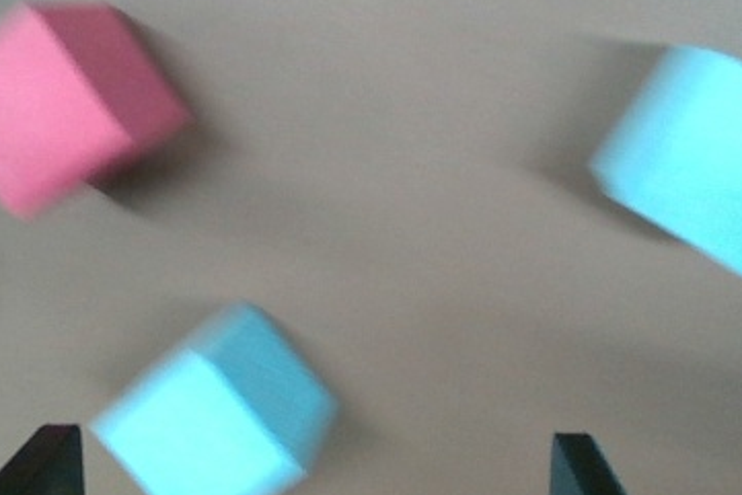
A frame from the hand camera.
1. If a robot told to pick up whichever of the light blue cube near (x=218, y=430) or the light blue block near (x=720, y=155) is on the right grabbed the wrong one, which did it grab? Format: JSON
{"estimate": "the light blue cube"}
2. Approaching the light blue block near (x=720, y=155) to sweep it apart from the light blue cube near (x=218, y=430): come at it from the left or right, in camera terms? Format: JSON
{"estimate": "left"}
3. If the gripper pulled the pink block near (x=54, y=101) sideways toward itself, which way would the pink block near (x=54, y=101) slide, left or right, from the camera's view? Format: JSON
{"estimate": "right"}
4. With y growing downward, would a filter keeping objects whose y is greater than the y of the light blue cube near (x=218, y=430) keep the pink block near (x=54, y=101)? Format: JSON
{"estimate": "no"}
